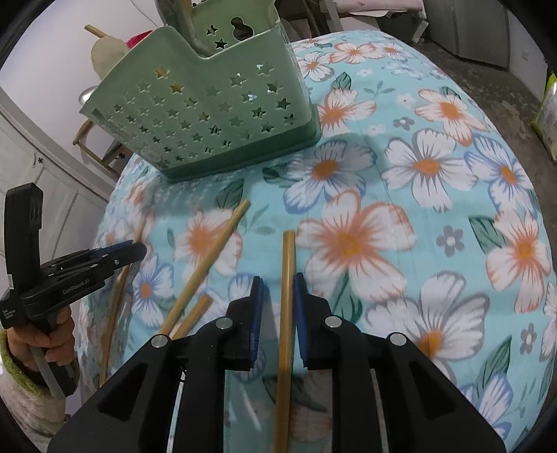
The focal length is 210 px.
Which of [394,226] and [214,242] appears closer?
[394,226]

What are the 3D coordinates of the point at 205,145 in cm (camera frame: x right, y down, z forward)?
(-6.0, -7.3, 16.6)

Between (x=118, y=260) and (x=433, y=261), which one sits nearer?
(x=433, y=261)

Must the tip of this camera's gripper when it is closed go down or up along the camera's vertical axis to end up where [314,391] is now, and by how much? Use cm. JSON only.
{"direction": "down", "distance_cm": 4.7}

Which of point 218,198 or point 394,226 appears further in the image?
point 218,198

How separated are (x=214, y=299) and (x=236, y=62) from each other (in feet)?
0.493

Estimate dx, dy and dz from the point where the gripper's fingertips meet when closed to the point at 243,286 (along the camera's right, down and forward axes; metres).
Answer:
(-0.021, -0.001, 0.000)

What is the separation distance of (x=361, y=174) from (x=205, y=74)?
0.119m

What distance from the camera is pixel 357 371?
0.049m

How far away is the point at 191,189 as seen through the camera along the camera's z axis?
190 mm

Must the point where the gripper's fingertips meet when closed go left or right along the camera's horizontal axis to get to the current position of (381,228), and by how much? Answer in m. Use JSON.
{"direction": "right", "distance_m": 0.058}

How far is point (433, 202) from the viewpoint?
0.329 feet

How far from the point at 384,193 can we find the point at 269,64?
106mm

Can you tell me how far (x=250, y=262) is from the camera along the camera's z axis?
0.135m

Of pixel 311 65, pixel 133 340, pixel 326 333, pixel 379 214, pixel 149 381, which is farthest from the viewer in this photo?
pixel 311 65

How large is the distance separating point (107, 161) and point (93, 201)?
1.575ft

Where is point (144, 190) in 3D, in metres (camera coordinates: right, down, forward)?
(-0.162, -0.049, 0.226)

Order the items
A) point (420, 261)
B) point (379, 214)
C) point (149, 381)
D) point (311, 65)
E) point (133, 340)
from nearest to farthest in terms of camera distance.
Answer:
1. point (149, 381)
2. point (420, 261)
3. point (379, 214)
4. point (133, 340)
5. point (311, 65)

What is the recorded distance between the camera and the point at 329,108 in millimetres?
173

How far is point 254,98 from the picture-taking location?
0.126 meters

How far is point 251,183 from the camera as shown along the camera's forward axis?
6.47 inches

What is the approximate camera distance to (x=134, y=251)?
0.174 metres

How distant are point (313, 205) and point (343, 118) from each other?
91 millimetres

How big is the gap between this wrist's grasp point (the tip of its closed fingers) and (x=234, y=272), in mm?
30

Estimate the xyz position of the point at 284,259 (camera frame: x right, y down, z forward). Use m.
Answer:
(0.005, 0.017, 0.124)

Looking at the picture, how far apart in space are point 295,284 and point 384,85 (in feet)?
0.632

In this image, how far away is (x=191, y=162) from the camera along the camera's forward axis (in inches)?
7.39
